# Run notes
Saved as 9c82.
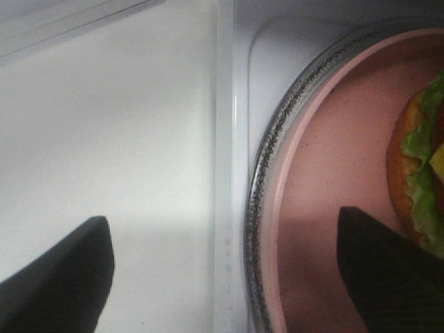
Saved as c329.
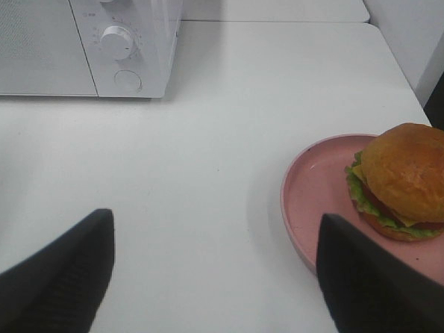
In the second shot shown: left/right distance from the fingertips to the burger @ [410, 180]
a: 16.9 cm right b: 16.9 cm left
a
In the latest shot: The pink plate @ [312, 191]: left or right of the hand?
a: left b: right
b
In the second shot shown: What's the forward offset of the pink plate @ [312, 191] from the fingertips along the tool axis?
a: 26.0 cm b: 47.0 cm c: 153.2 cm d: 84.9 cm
a
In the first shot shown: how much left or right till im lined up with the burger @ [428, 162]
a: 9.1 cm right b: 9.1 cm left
a
